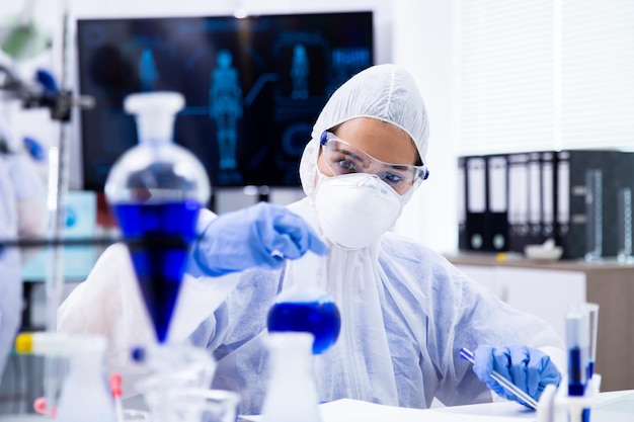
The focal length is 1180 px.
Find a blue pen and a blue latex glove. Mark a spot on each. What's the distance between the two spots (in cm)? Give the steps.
Blue pen: at (502, 381), depth ≈ 185.3 cm
Blue latex glove: at (255, 240), depth ≈ 157.2 cm
Gap across the image ≈ 43.6 cm
Depth gap = 185.3 - 157.2 = 28.1 cm
Total distance = √(gap across the image² + depth gap²) = √(43.6² + 28.1²) = 51.9 cm
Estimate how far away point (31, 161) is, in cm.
143.6
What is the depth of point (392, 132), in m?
2.096
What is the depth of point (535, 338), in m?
2.143
